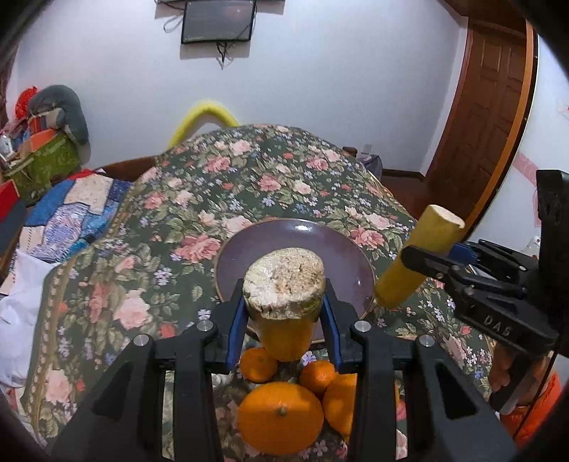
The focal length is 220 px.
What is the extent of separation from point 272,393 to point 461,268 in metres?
0.16

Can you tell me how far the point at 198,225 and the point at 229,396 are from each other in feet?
0.81

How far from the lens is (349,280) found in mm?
261

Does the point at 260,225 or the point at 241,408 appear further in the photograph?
the point at 260,225

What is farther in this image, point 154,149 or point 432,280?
point 154,149

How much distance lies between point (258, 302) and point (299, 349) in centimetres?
6.1

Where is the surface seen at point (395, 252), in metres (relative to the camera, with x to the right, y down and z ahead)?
(0.180, 0.039, 0.323)

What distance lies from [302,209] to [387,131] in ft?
5.50

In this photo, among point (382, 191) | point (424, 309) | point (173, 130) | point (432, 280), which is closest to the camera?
point (424, 309)

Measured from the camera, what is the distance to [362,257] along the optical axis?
0.925 feet

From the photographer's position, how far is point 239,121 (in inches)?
49.97

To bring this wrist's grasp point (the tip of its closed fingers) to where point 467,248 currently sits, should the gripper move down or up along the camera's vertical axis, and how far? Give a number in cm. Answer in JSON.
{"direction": "up", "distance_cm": 1.8}

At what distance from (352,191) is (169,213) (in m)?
0.38

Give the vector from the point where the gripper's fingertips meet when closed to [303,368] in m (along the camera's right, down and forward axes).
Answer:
(0.017, 0.095, 0.042)

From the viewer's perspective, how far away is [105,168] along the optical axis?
2.097 feet

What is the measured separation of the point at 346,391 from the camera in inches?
4.76

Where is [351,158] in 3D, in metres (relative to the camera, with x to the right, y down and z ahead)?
(0.195, -0.208, 0.603)

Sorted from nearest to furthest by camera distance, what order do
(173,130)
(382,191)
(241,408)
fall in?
1. (241,408)
2. (382,191)
3. (173,130)

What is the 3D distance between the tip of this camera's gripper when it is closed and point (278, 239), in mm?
177

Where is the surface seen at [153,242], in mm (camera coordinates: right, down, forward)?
(-173, 18, 250)

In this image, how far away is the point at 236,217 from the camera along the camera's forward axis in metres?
0.35

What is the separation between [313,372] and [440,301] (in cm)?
24.8

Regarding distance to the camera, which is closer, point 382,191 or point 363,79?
point 382,191

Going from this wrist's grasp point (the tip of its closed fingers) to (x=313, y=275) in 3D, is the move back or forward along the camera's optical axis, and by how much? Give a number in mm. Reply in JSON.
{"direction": "back", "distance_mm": 28}

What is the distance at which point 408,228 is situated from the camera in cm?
37.5

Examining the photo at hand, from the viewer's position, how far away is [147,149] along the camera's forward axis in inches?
46.14

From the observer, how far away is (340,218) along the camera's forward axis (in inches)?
14.67
